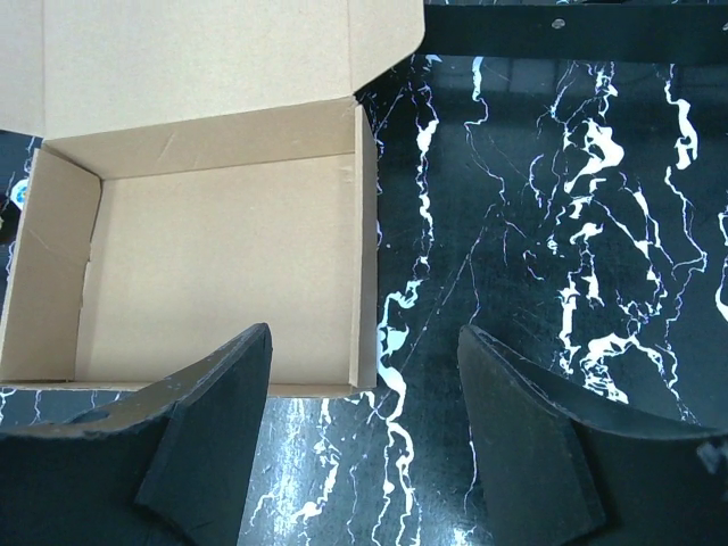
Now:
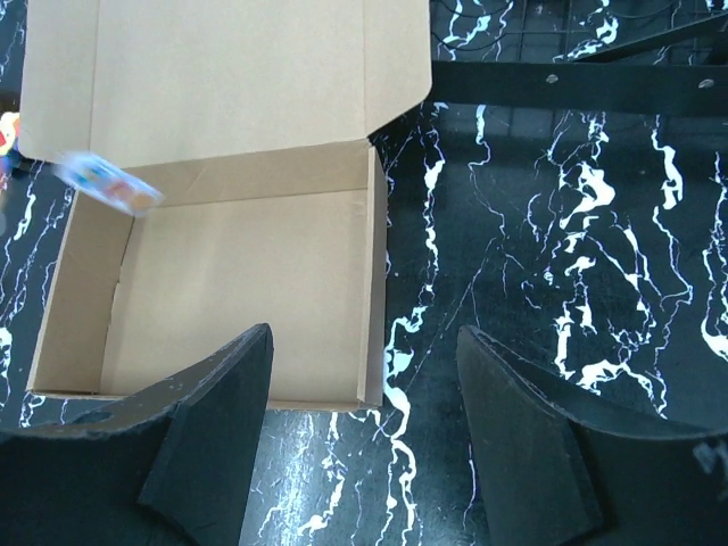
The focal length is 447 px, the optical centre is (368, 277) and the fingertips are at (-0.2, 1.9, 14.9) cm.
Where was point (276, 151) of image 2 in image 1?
[254, 113]
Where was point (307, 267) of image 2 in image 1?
[292, 241]
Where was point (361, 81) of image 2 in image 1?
[344, 30]
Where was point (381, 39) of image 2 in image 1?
out of view
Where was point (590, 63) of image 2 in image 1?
[602, 3]
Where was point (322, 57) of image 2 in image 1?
[300, 3]
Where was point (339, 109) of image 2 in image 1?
[321, 63]
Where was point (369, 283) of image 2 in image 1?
[359, 257]
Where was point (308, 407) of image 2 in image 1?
[298, 394]
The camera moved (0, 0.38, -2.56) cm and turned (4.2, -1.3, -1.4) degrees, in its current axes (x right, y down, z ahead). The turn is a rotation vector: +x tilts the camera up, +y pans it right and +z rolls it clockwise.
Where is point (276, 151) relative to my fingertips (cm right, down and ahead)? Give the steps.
Same point in image 1: (254, 113)
Lens distortion: small
With the camera's turn undone = (254, 113) rotated by (-4.2, 1.3, 1.4) degrees = (271, 148)
Disparity in x = 271 - 276 = -5 px, too small to triangulate
Depth by eye ≈ 34.5 cm
Right of the camera = (x - centre x) · depth / focal length = (276 - 368) · 34.5 / 447 = -7.1 cm
Down from the camera = (y - centre y) · depth / focal length = (151 - 277) · 34.5 / 447 = -9.7 cm
From the fingertips = (right, down, depth) - fingertips = (-7.1, -9.7, 34.5) - (-0.2, 1.9, 14.9) = (-6.9, -11.6, 19.6) cm
Between the fingers? no
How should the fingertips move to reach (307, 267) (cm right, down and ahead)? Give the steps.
Same point in image 1: (292, 241)
Lens distortion: small
With the camera's turn undone = (292, 241) rotated by (-4.2, 1.3, 1.4) degrees = (303, 272)
Disparity in y = 272 - 267 = 5 px, too small to triangulate
Depth by eye ≈ 37.3 cm
Right of the camera = (x - centre x) · depth / focal length = (307 - 368) · 37.3 / 447 = -5.1 cm
Down from the camera = (y - centre y) · depth / focal length = (267 - 277) · 37.3 / 447 = -0.8 cm
From the fingertips = (right, down, depth) - fingertips = (-5.1, -0.8, 37.3) - (-0.2, 1.9, 14.9) = (-4.9, -2.7, 22.4) cm
Between the fingers? no
